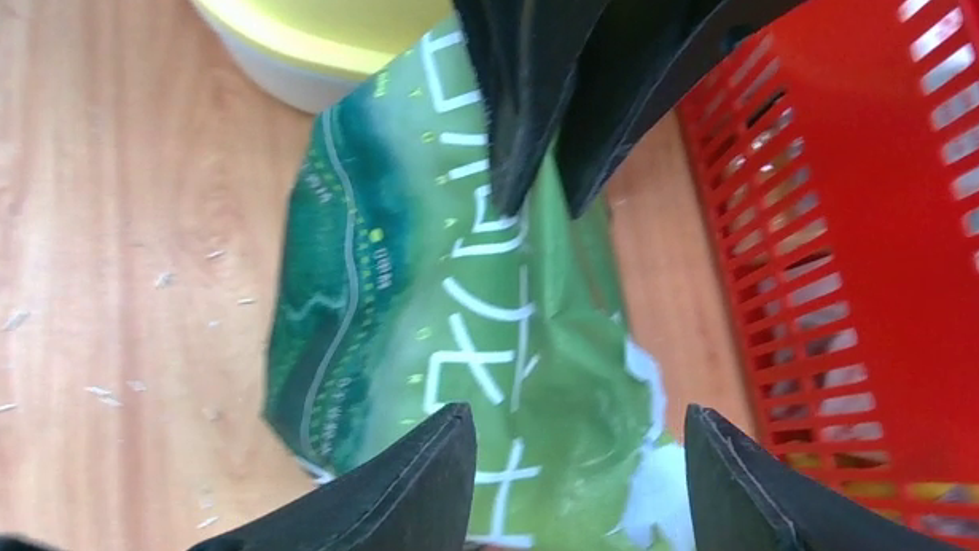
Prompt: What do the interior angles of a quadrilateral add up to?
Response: They add up to 360 degrees.

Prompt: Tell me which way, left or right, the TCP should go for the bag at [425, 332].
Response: Left

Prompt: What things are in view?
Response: Green packet, red basket, yellow and white round object, black gripper fingers, wood-look surface.

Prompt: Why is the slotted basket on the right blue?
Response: The basket isn't blue; it's red.

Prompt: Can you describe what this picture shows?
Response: Dark gripper fingers are over a crumpled green packet with white lettering on a wood-look surface, with a red slotted basket on the right and a yellow and white round object at the top.

